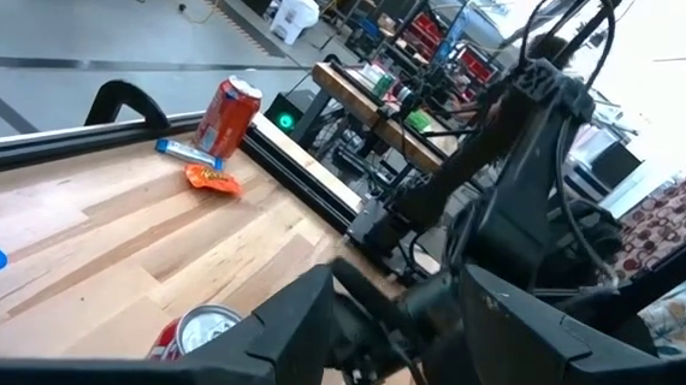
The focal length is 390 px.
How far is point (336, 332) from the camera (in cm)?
28.0
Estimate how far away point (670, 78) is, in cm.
412.6
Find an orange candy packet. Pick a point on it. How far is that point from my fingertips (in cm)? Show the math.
Where the fingertips would meet: at (400, 285), depth ~ 11.0 cm
Orange candy packet: at (202, 176), depth ~ 55.0 cm
Forward = object depth - fingertip depth = 55.0 - 11.0 = 44.0 cm
Right of the fingertips ~ -23.9 cm
Down from the fingertips ~ -7.7 cm
Total distance = sqrt(forward**2 + right**2 + down**2) = sqrt(44.0**2 + (-23.9)**2 + (-7.7)**2) = 50.7 cm
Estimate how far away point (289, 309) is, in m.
0.07
